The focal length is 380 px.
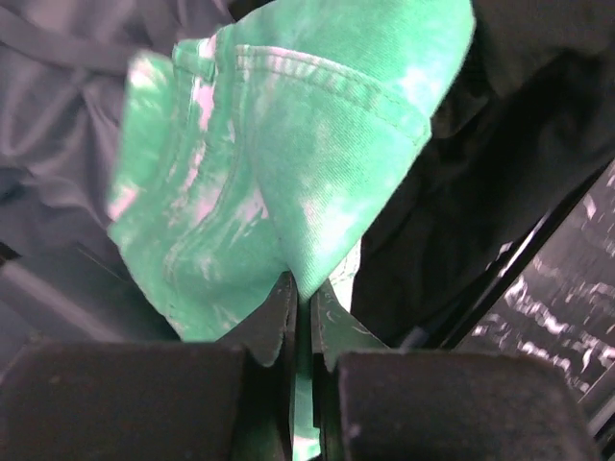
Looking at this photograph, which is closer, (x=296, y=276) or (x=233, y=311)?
(x=296, y=276)

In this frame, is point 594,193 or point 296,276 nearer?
point 296,276

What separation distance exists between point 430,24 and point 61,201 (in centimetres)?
36.7

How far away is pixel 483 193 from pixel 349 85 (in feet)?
0.55

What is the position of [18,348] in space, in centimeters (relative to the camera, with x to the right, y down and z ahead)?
(-24.2, 9.5, 30.9)

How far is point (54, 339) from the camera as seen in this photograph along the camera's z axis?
28.3 cm

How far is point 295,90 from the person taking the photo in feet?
0.41

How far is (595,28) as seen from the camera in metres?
0.20

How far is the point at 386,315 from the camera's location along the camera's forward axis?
11.54 inches

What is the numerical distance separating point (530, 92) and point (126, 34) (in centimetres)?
31.1

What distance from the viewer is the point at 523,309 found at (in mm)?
374

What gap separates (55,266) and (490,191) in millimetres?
323

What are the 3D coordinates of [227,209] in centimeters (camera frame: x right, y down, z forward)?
(-3.5, -1.0, 15.9)

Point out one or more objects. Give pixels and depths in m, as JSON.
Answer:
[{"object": "green garment", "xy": [289, 144], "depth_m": 0.125}]

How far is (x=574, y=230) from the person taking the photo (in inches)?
14.32

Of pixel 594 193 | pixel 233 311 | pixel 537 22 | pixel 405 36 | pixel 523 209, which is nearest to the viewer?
pixel 405 36

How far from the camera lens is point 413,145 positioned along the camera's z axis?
0.12m

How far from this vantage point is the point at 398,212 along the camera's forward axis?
27.9 cm
